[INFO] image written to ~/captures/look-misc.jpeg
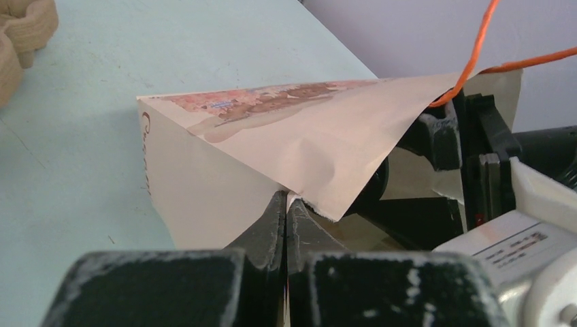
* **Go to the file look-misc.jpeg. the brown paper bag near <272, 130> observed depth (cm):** 15.5
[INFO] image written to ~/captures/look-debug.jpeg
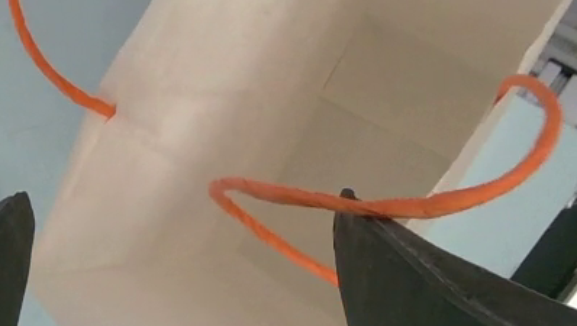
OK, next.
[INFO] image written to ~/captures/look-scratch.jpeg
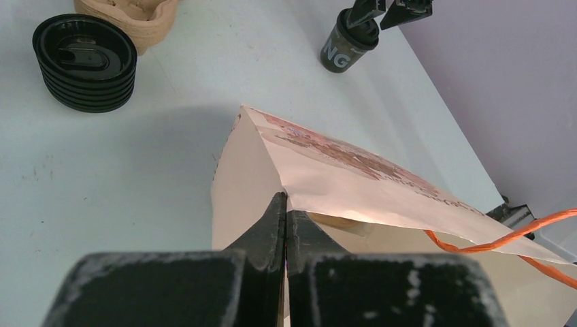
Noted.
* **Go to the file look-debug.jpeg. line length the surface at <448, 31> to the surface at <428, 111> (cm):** 6.6
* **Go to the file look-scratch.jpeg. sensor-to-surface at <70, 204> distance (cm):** 30.2
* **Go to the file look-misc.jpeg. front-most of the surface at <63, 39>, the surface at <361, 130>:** surface at <361, 130>
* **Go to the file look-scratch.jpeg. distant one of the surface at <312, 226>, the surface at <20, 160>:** surface at <20, 160>
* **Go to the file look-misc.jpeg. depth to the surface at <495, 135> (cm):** 13.2
